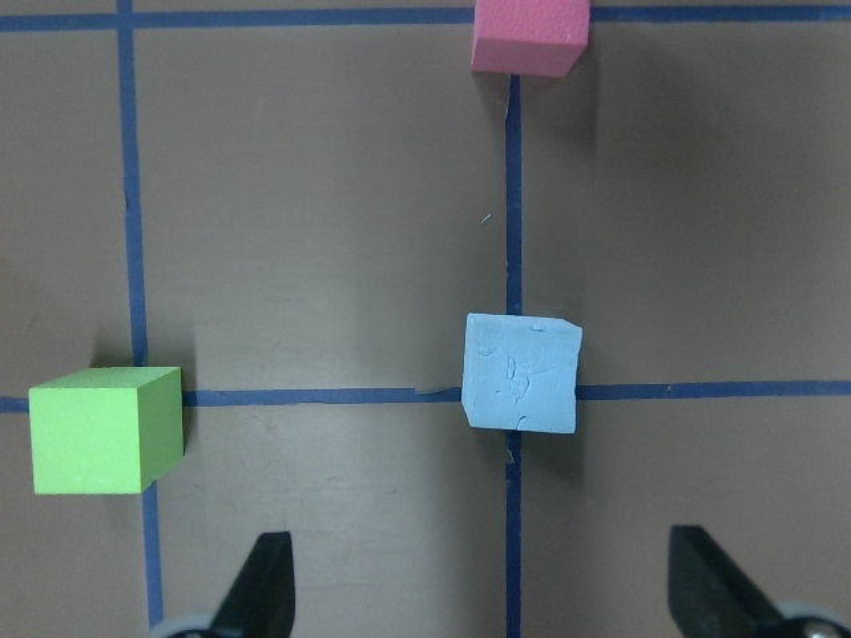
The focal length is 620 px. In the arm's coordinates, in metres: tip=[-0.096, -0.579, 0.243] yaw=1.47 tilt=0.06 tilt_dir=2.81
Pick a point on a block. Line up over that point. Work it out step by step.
Block: at (104, 424)
Where the gripper would land: (446, 388)
Gap right in the picture ≈ -0.192 m
Gap up in the picture ≈ -0.005 m
Picture right, in the arm's axes = (cos(yaw), sin(yaw)) = (cos(1.47), sin(1.47)) = (0.101, 0.995)
Picture up, in the arm's axes = (-sin(yaw), cos(yaw)) = (-0.995, 0.101)
Move = gap right × picture right + gap up × picture up = -0.192 × (0.101, 0.995) + (-0.005) × (-0.995, 0.101) = (-0.014, -0.192) m
Goal = tip + move = (-0.096, -0.579) + (-0.014, -0.192) = (-0.110, -0.771) m
Distance to move = √((-0.014)² + (-0.192)²) = 0.193 m
Lined up already (within 0.02 m)? 0.193 ≥ 0.02, so no
